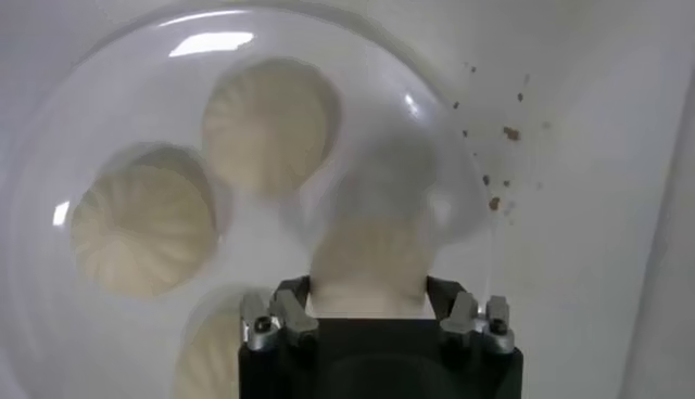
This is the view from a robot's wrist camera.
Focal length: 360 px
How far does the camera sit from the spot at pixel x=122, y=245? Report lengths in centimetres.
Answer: 23.4 centimetres
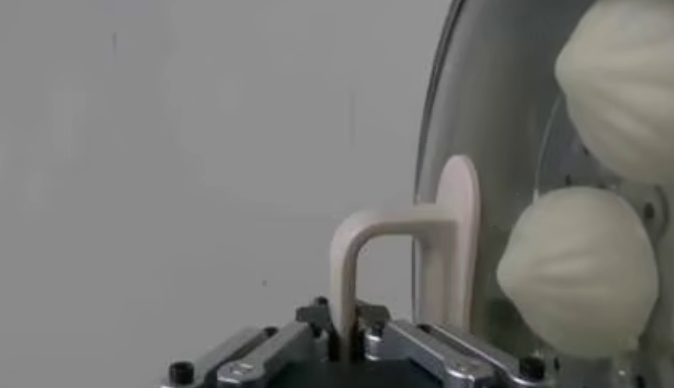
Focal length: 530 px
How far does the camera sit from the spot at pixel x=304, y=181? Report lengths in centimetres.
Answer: 49.8 centimetres
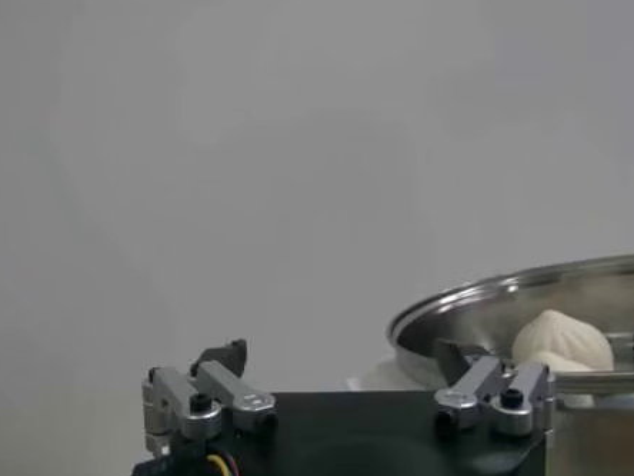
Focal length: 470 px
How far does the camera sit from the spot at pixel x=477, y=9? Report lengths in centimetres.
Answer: 64.5 centimetres
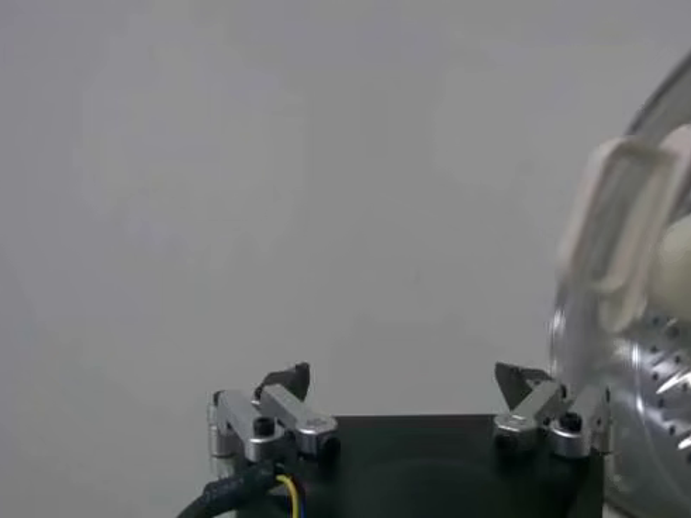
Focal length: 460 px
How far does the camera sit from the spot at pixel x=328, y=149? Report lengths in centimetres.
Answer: 57.3 centimetres
